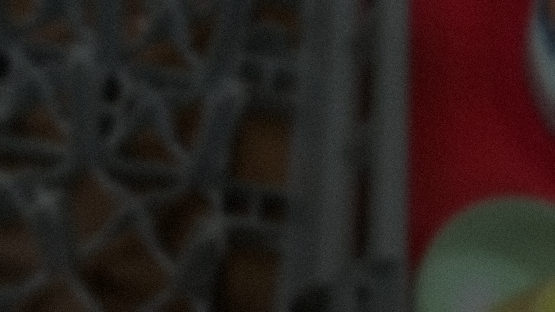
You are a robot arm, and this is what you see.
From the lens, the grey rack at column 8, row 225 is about 255 millimetres away.
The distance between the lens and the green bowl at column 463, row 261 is 304 millimetres.
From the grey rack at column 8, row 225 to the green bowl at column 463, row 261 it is 223 millimetres.
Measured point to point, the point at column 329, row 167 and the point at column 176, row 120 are 88 millimetres apart.
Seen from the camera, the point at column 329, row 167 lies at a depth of 249 millimetres.
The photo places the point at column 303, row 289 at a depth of 241 millimetres.
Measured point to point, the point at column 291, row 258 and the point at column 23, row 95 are 141 millimetres apart.
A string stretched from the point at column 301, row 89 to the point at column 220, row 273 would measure 103 millimetres.
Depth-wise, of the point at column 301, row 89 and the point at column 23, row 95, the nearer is the point at column 23, row 95.
